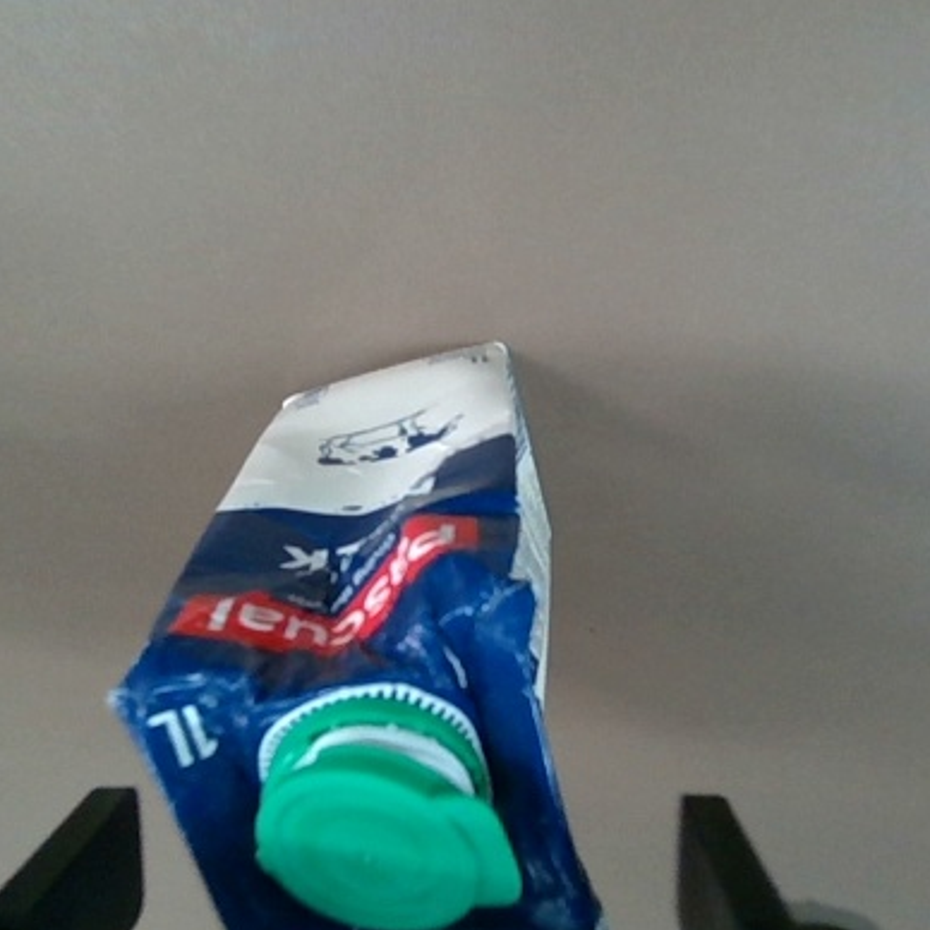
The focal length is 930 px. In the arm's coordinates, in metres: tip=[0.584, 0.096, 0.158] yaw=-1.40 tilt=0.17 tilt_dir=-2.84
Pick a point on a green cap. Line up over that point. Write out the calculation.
Green cap: pixel (382, 830)
Going straight down, the gripper lands at: (419, 818)
Gap right in the picture ≈ -0.002 m
Gap up in the picture ≈ 0.027 m
Picture right, in the arm's axes = (cos(yaw), sin(yaw)) = (cos(-1.40), sin(-1.40)) = (0.170, -0.985)
Picture up, in the arm's axes = (-sin(yaw), cos(yaw)) = (0.985, 0.170)
Move = gap right × picture right + gap up × picture up = -0.002 × (0.170, -0.985) + 0.027 × (0.985, 0.170) = (0.026, 0.007) m
New position = tip + move = (0.584, 0.096) + (0.026, 0.007) = (0.610, 0.103) m
Length of the move = √(0.026² + 0.007²) = 0.027 m
Lined up before moving (within 0.02 m)? 0.027 ≥ 0.02, so no
